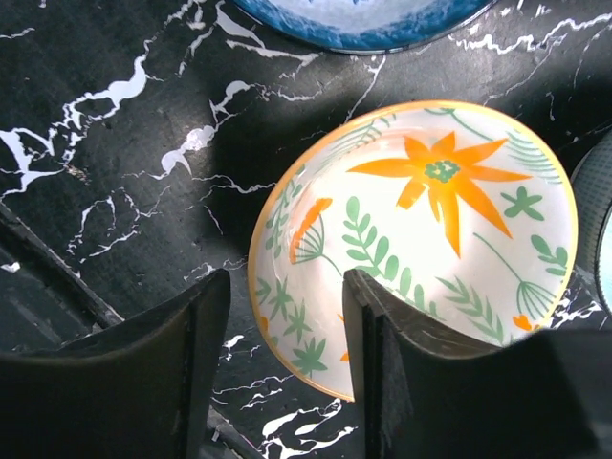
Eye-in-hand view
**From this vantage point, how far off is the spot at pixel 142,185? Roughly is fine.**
~17 centimeters

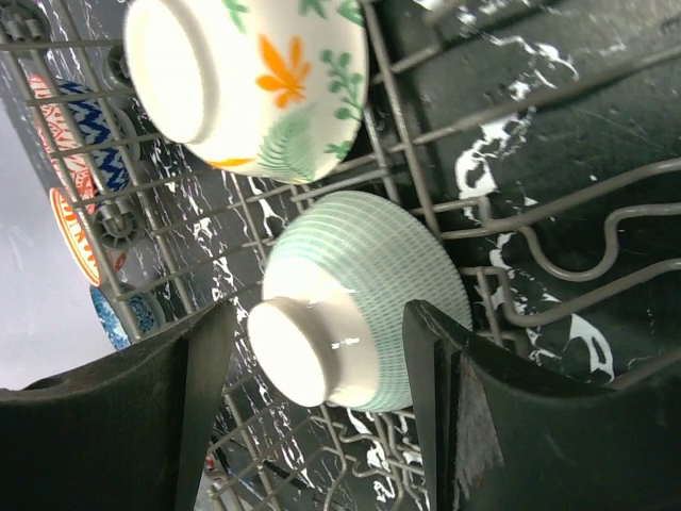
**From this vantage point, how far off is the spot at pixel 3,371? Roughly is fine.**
~77 centimeters

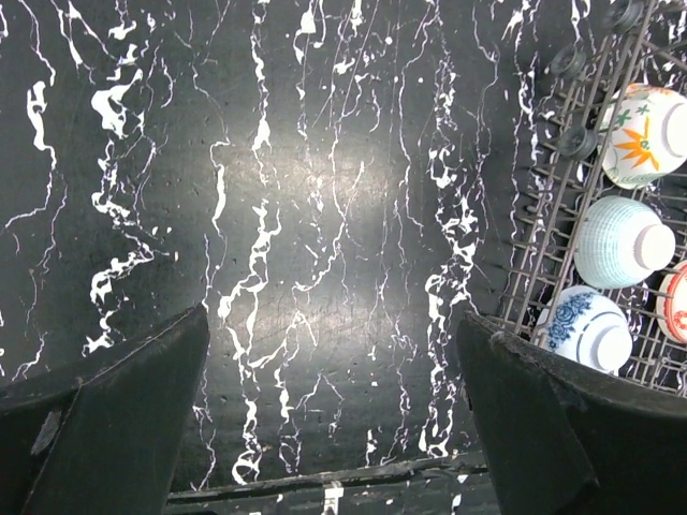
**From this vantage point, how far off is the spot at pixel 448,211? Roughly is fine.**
~45 centimeters

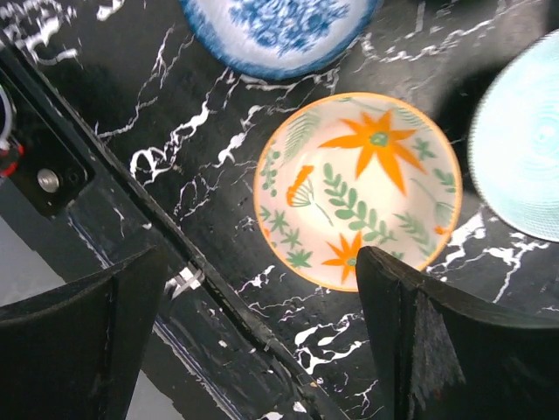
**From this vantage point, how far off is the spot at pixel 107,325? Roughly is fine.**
~9 centimeters

